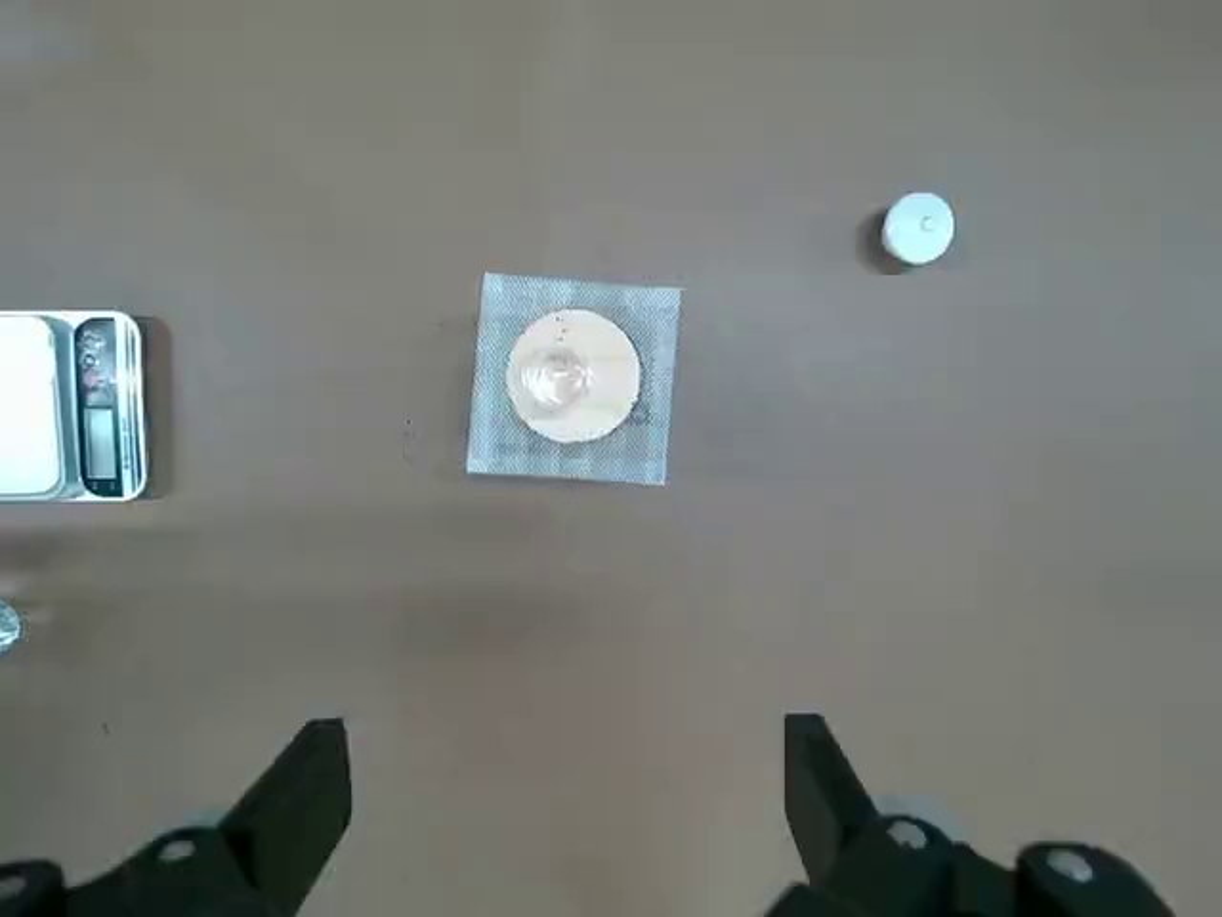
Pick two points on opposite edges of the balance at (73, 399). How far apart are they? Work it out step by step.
True span ≈ 14.7 cm
Opposite edges: (73, 312), (73, 501)
Span in the image = 501 - 312 = 189 px
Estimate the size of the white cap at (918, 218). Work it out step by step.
True span ≈ 5.1 cm
Opposite edges: (918, 193), (918, 264)
Span in the image = 264 - 193 = 71 px
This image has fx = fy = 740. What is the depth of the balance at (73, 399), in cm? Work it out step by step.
Depth = focal length * true span / span in the image = 740 * 14.7 / 189 = 57.6 cm
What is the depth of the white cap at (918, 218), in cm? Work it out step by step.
Depth = focal length * true span / span in the image = 740 * 5.1 / 71 = 53.2 cm
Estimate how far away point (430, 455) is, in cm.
59.7
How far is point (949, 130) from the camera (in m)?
0.58
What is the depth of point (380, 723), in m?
0.61
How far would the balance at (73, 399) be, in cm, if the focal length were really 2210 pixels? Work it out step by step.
Depth = focal length * true span / span in the image = 2210 * 14.7 / 189 = 171.9 cm
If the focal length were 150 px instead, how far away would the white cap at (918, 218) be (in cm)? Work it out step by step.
Depth = focal length * true span / span in the image = 150 * 5.1 / 71 = 10.8 cm
